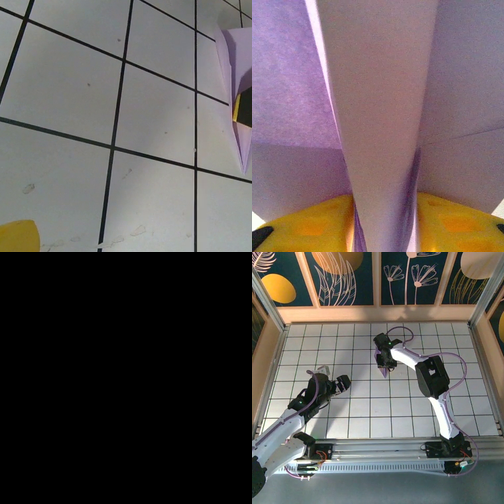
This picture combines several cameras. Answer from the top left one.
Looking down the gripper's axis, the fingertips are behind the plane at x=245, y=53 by 326 mm.
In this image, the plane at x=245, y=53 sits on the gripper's right.
